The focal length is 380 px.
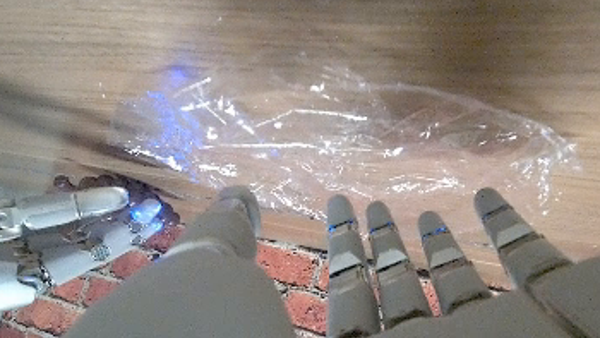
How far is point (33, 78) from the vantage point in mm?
276

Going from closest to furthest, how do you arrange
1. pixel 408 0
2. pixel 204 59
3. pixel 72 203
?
pixel 408 0 < pixel 204 59 < pixel 72 203

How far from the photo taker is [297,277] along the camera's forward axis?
0.705 meters

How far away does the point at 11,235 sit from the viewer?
0.903 feet

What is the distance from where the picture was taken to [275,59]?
17.3cm

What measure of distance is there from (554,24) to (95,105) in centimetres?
27.9

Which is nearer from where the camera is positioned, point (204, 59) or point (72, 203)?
point (204, 59)

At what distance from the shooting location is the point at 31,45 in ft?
0.758

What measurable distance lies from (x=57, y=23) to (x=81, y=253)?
0.598 feet

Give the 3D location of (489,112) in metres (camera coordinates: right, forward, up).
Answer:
(0.079, 0.154, 0.021)

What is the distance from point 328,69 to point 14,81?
234 mm

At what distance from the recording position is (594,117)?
14.1 cm

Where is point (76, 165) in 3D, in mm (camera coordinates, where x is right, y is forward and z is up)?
(-266, 511, -1)

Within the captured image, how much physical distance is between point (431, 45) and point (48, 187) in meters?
0.850

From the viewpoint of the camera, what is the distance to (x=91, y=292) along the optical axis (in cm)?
84.6

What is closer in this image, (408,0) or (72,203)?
(408,0)

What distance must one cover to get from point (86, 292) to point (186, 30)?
2.753 feet

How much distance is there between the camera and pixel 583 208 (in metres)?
0.221

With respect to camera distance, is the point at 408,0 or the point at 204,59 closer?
the point at 408,0

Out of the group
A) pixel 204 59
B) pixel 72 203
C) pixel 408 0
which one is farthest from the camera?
pixel 72 203

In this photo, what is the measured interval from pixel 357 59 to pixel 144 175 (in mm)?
371

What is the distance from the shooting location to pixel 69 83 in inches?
10.52

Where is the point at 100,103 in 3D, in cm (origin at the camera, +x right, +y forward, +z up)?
(-13.0, 28.5, 3.7)
